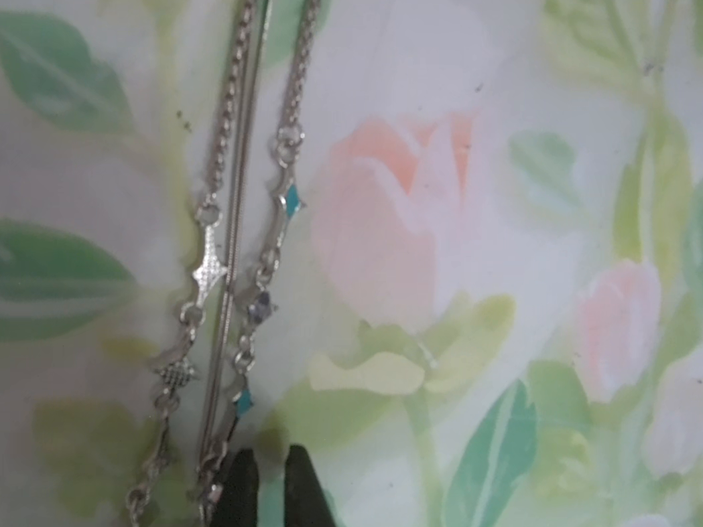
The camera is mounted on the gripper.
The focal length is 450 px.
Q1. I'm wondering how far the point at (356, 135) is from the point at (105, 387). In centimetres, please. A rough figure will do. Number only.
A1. 6

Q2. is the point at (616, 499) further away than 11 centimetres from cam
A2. Yes

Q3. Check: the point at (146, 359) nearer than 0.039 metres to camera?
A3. No

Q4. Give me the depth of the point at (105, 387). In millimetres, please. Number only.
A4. 79

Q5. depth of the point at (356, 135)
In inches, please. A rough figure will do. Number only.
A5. 3

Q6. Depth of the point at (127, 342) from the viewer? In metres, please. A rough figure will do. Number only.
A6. 0.08

